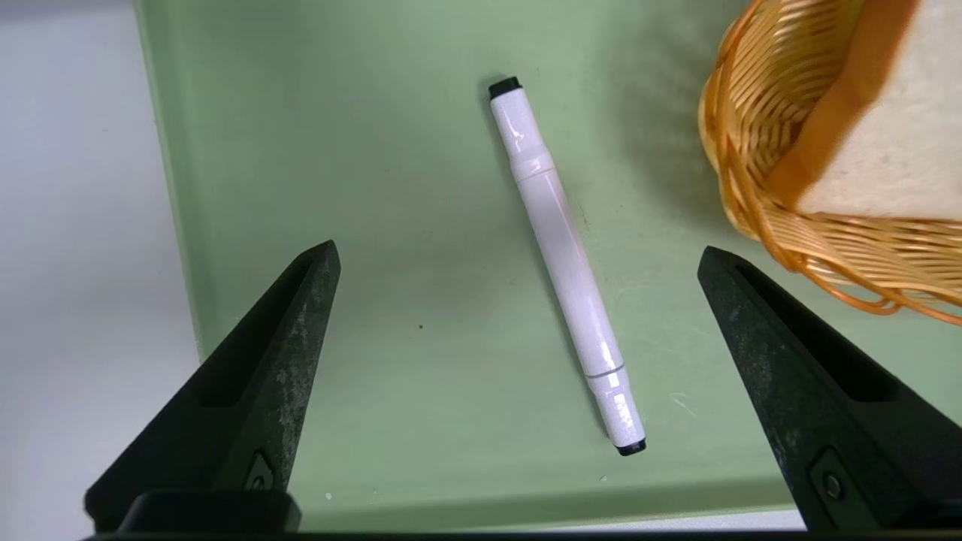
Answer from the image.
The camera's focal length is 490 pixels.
- What does the marker near <567, 258> measure across? Tell me briefly.
- Something like 16 mm.
- What's the biggest dimension of the marker near <567, 258>? Tell me briefly.
- around 153 mm
- What's the range from the camera to the marker near <567, 258>? Tell me briefly.
- 182 mm.
